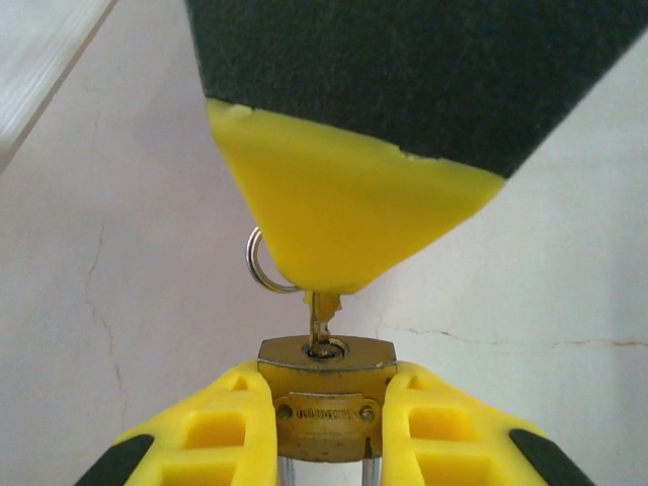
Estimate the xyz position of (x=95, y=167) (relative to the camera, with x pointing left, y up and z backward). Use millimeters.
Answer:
(223, 73, -384)

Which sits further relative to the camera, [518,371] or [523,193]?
[523,193]

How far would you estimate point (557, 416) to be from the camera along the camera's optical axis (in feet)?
0.548

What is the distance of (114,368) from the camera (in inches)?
10.47

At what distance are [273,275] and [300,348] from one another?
0.541 feet

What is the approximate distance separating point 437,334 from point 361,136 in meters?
0.175

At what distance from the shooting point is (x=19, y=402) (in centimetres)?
28.4

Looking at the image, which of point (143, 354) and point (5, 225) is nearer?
point (143, 354)

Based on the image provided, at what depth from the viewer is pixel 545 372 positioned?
0.577 feet

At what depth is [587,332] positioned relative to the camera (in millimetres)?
177

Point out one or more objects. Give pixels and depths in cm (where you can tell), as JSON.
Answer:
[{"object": "small brass padlock", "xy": [326, 406], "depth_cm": 8.1}, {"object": "tiny silver-grey metal key", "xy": [319, 326], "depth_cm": 8.8}, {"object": "thin wire split ring", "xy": [255, 261]}]

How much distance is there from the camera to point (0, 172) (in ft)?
1.494

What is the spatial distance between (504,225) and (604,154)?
65 millimetres

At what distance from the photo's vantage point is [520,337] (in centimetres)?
18.6

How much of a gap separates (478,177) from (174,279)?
27.0 cm

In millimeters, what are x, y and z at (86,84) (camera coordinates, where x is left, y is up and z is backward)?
(285, 189, -471)

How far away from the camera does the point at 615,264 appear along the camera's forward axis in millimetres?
185

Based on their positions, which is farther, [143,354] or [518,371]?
[143,354]
